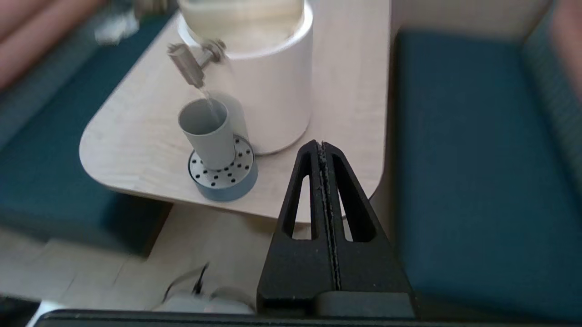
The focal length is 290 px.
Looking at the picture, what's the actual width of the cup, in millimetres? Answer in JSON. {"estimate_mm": 67}
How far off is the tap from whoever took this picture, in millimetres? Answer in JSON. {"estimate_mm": 378}
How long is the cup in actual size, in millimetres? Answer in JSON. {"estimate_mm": 119}
